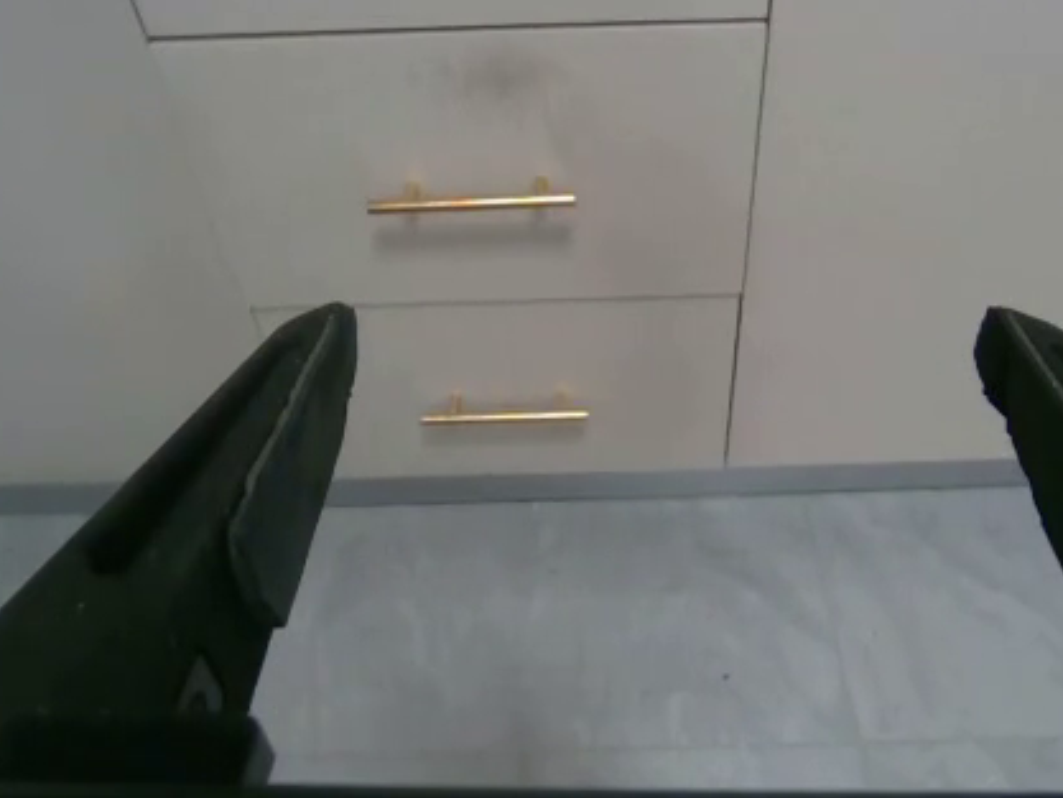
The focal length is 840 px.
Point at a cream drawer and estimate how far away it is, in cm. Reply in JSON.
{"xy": [600, 108], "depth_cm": 59.1}
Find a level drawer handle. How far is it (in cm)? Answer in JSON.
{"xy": [531, 200], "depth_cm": 63.1}
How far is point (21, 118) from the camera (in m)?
0.57
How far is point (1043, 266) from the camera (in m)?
0.70
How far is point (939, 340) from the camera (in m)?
0.76
